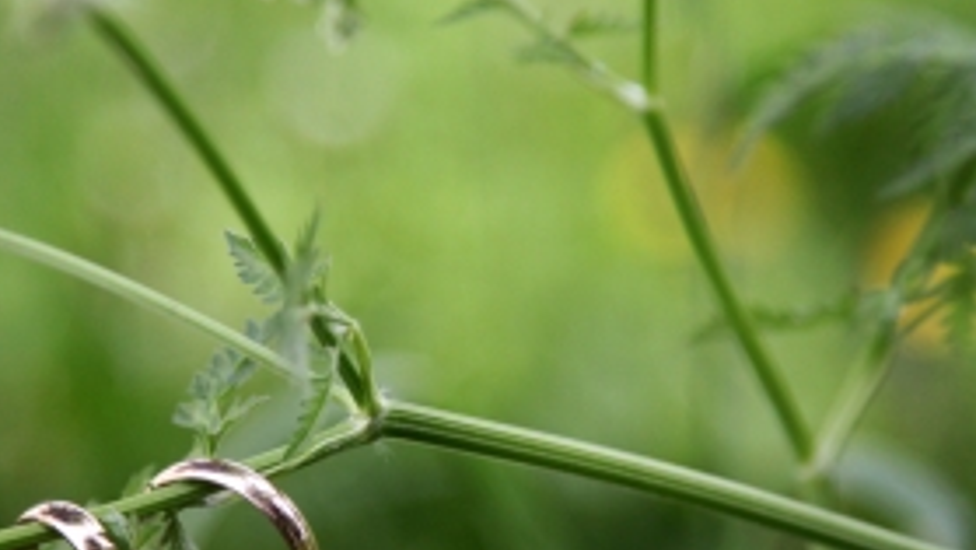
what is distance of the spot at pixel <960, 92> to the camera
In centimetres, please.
34.4 centimetres.
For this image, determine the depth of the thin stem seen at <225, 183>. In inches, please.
12.3 inches.
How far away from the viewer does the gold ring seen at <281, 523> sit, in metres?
0.263 metres.
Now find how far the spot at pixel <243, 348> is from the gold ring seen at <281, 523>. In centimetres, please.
1.9 centimetres.
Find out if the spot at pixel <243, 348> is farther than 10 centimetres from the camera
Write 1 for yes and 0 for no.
1
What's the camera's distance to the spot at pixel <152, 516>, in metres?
0.266 metres.
